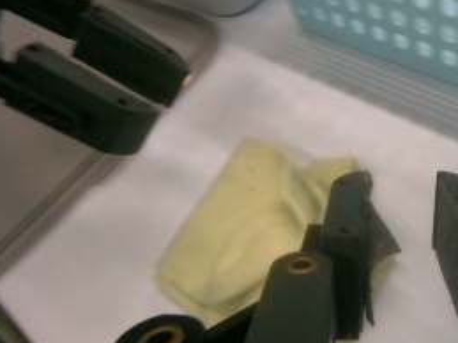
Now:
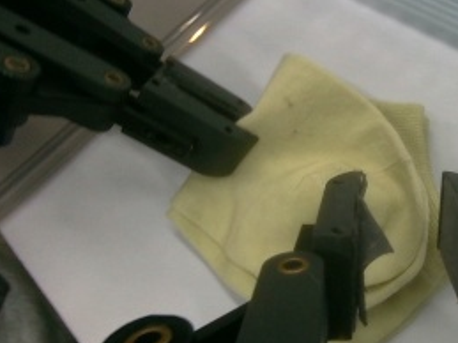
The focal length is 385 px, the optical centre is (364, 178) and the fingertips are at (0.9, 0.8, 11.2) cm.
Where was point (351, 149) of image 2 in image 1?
[304, 197]
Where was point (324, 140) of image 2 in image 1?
[277, 191]
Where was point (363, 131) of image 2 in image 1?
[308, 181]
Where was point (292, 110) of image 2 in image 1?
[253, 174]
